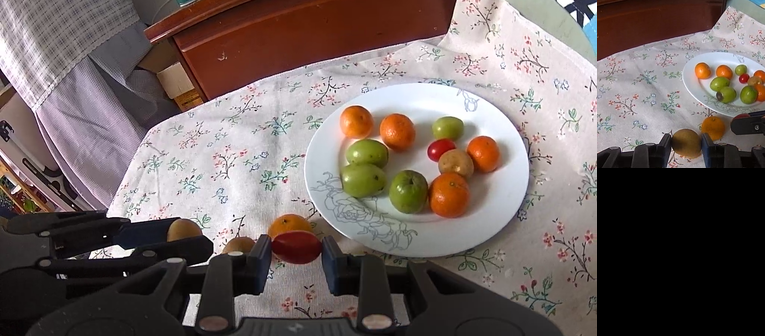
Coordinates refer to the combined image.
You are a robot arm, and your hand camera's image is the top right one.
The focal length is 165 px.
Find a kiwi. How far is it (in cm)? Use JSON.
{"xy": [686, 142], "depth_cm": 14.3}
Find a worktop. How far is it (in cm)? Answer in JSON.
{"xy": [599, 104], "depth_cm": 25.8}
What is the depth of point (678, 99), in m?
0.282
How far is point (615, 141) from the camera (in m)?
0.211
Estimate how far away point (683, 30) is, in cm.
42.9
